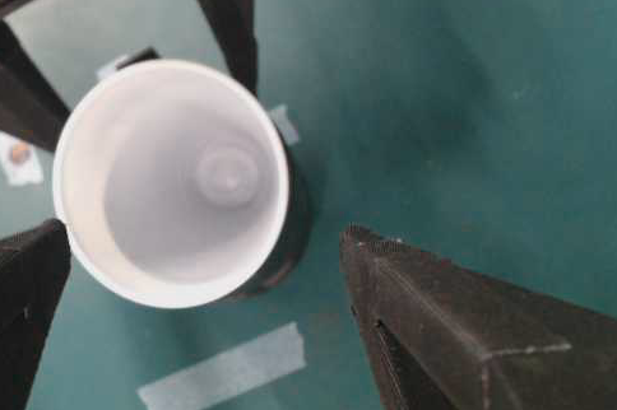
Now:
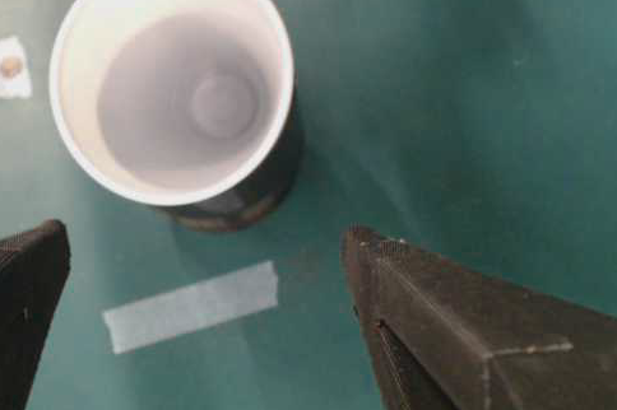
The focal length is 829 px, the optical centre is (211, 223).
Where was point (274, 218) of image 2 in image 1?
[292, 279]
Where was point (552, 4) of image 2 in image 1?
[545, 31]
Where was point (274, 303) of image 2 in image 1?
[302, 364]
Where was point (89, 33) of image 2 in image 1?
[86, 142]
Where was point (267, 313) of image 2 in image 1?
[296, 375]
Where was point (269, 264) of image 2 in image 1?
[293, 326]
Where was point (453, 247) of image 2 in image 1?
hidden
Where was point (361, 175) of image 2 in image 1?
[372, 227]
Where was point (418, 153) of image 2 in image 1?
[427, 199]
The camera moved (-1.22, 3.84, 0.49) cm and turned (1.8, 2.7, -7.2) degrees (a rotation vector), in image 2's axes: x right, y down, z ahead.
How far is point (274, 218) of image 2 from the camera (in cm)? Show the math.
Same point in image 1: (292, 279)
Lens distortion: small
Without the rotation = (292, 279) rotated by (-1.8, -2.7, 7.2) degrees = (244, 312)
Shift in y = 312 − 218 = 94 px
Pixels from centre = 312 − 223 = 89 px
Depth = (focal length × move down − pixels from centre × move ahead) / shift = (829 × 3.84 − 89 × 0.49) / 94 = (3183.36 − 43.61) / 94 = 3139.75 / 94 = 33.4 cm
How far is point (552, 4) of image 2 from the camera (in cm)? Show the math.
Same point in image 1: (545, 31)
Lens distortion: small
Without the rotation = (545, 31) rotated by (-1.8, -2.7, 7.2) degrees = (518, 101)
Shift in y = 101 − 4 = 97 px
Pixels from centre = 101 − 223 = -122 px
Depth = (focal length × move down − pixels from centre × move ahead) / shift = (829 × 3.84 − (-122) × 0.49) / 97 = (3183.36 − (-59.78)) / 97 = 3243.14 / 97 = 33.4 cm
